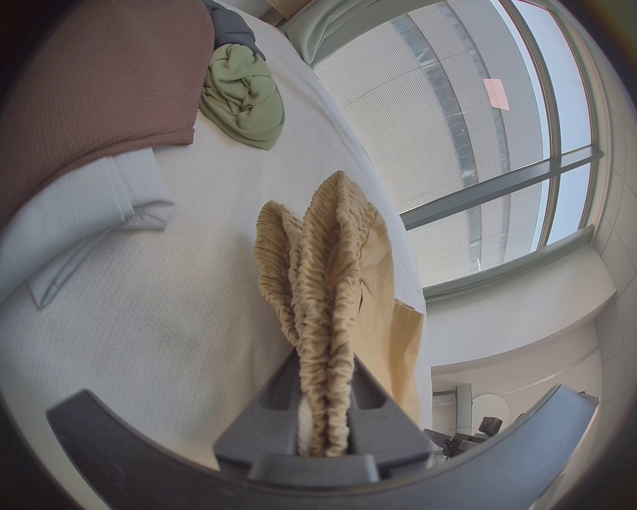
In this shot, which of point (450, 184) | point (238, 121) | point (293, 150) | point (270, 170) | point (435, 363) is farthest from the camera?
point (435, 363)

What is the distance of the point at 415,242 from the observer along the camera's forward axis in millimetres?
1447

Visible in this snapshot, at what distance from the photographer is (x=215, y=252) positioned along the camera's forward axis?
9.4 centimetres

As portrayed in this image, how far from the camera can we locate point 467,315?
142.7 cm

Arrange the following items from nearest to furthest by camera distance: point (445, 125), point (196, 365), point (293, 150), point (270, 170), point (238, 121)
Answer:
point (196, 365) → point (238, 121) → point (270, 170) → point (293, 150) → point (445, 125)

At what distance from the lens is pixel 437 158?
0.987 metres

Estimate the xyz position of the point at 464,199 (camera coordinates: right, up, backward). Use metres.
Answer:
(1.142, 0.438, -1.048)

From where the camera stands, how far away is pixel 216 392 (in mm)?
66

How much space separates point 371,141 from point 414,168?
381 mm

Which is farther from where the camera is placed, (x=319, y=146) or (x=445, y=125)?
(x=445, y=125)

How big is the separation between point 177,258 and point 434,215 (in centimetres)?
152.9

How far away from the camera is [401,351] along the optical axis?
22.3 centimetres

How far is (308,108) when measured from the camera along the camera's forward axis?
0.290 metres

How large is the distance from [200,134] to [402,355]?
1.138ft

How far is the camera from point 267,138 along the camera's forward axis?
144mm

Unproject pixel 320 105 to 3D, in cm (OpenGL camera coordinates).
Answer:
(0.7, 42.4, -38.9)

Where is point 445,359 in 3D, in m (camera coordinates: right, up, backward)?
(1.306, -1.071, -1.346)

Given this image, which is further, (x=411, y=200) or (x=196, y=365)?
(x=411, y=200)

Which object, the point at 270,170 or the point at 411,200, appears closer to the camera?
the point at 270,170

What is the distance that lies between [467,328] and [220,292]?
2187 mm

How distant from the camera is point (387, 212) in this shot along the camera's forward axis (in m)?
0.679

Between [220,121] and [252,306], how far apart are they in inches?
5.94

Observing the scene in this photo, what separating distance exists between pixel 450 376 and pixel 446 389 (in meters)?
0.182
